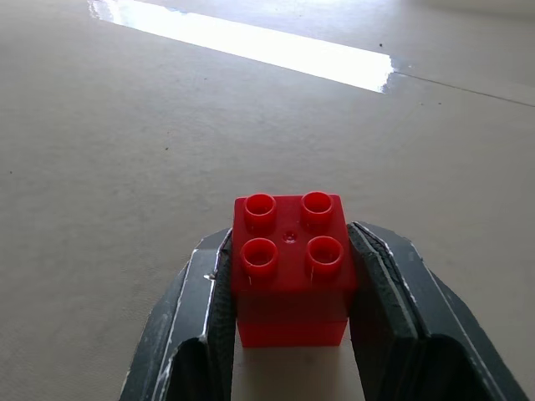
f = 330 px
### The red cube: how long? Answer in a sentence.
It comes to about 0.04 m.

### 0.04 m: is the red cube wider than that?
no

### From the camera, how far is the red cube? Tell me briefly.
Approximately 0.08 m.

